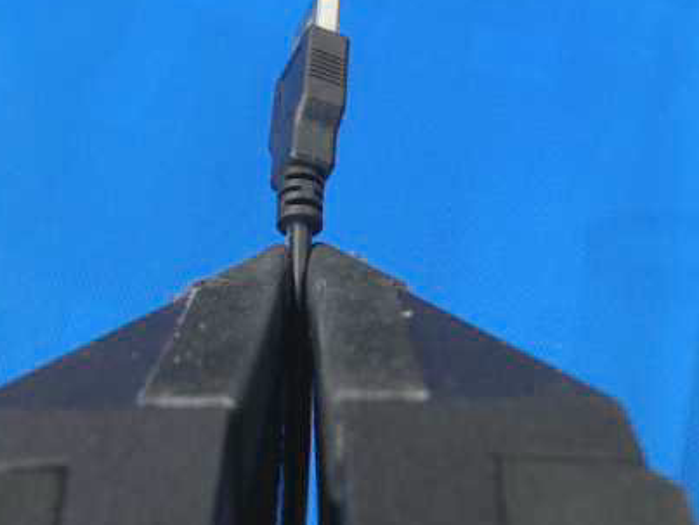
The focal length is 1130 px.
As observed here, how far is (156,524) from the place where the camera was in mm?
78

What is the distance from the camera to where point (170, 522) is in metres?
0.078

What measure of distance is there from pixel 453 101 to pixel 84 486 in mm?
265

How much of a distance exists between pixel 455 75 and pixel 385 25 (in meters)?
0.027

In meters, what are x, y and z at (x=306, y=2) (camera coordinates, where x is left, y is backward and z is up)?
(0.013, -0.346, 0.080)

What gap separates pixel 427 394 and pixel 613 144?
0.825ft

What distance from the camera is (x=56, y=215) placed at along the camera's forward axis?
0.299 meters

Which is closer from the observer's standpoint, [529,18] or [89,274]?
[89,274]

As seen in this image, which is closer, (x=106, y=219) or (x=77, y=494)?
(x=77, y=494)

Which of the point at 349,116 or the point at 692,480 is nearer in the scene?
the point at 692,480

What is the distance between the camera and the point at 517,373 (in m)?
0.100

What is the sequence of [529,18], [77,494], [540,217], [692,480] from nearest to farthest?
[77,494]
[692,480]
[540,217]
[529,18]

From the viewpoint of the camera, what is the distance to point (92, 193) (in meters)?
0.303

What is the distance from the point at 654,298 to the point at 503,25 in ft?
0.328

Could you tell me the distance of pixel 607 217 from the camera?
31.7 cm

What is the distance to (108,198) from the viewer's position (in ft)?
0.994

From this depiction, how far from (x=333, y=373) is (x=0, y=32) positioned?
26.5cm

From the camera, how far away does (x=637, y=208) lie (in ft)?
1.050

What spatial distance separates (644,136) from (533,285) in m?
0.065

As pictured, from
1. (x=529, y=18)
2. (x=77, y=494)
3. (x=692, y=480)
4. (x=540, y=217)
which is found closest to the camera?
(x=77, y=494)

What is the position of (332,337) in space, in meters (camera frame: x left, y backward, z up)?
(0.002, -0.106, -0.007)

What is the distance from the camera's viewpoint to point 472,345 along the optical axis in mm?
108

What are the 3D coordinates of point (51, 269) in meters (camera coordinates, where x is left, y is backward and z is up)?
(0.077, -0.290, -0.002)
